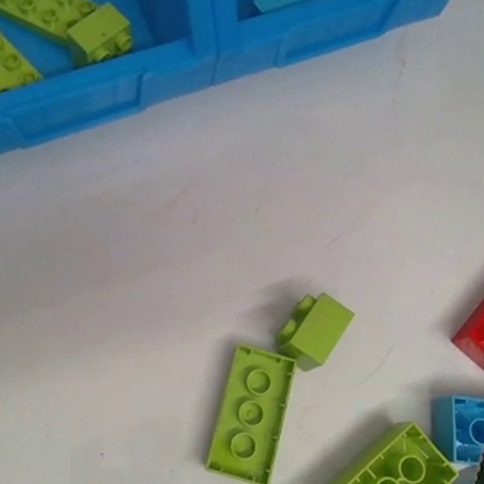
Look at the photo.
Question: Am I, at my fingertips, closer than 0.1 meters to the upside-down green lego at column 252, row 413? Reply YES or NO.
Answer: NO

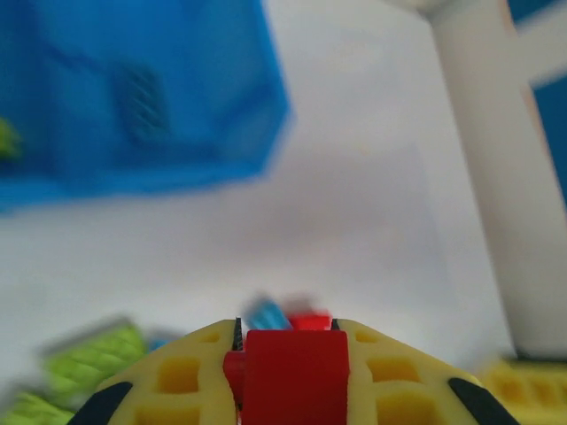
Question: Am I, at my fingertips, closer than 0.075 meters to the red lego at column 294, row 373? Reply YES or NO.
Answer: YES

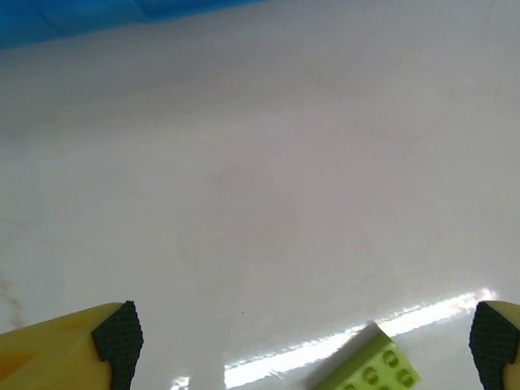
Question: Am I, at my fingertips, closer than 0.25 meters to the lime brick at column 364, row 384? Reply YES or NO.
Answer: YES

